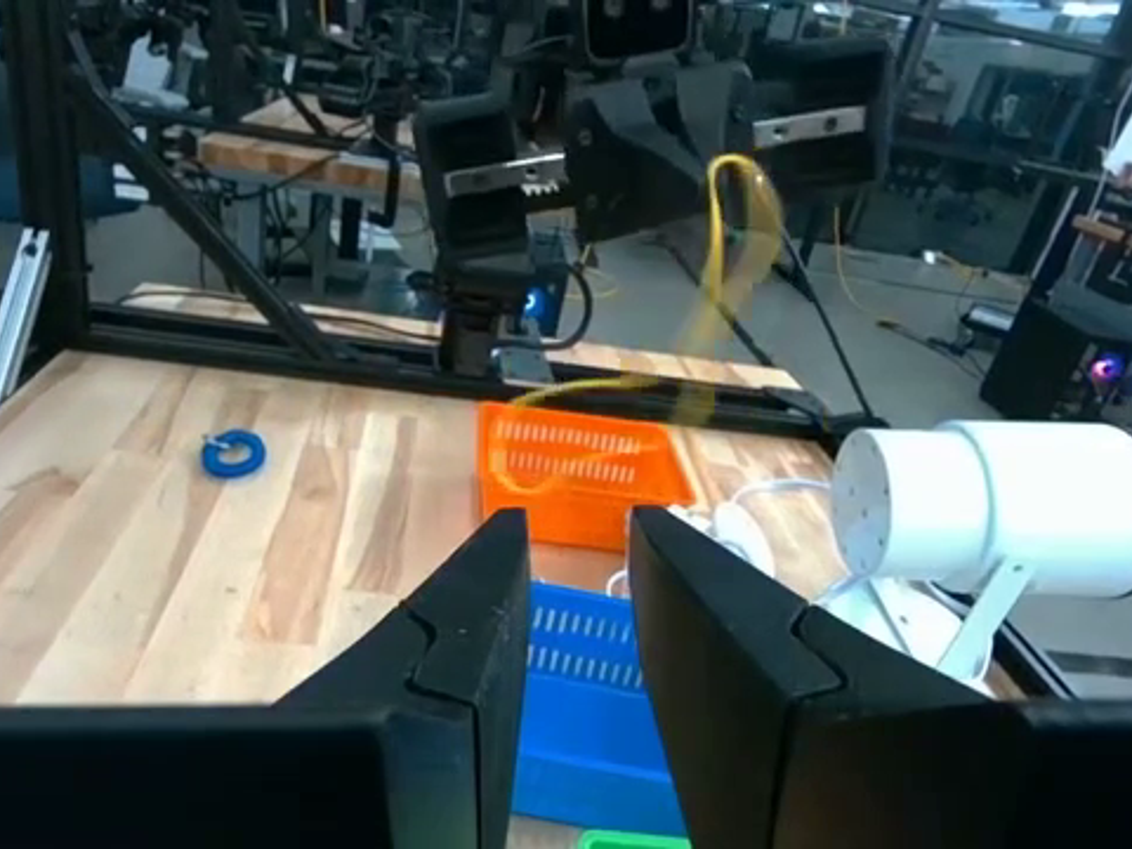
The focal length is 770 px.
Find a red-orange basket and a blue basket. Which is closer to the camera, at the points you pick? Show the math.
Red-orange basket: at (602, 461), depth: about 62.9 cm
Blue basket: at (590, 765), depth: about 32.3 cm
Compare the depths: 32.3 < 62.9
Answer: blue basket
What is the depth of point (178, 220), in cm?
64.6
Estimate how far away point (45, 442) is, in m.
0.555
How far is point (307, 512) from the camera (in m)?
0.534
